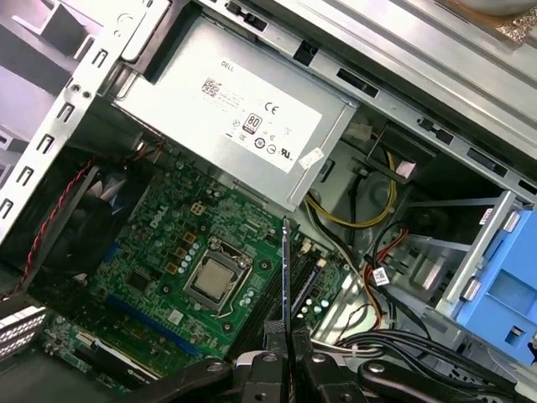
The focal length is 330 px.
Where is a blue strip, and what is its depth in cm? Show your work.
Location: (135, 314)
Edges: (108, 297), (199, 354)
Apparent size = √((199 - 108)² + (354 - 297)²) = 107 px
True size ≈ 11.1 cm
Distance = focal length · true size / apparent size = 330 · 11.1 / 107 = 34.2 cm
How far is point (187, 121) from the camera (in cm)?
20.9
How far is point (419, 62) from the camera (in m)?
0.37
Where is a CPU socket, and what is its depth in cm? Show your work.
Location: (222, 269)
Edges: (201, 304), (234, 248)
Apparent size = √((234 - 201)² + (304 - 248)²) = 65 px
True size ≈ 6.6 cm
Distance = focal length · true size / apparent size = 330 · 6.6 / 65 = 33.5 cm
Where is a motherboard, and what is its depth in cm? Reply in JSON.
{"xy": [183, 290], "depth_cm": 34.6}
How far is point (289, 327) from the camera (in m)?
0.15
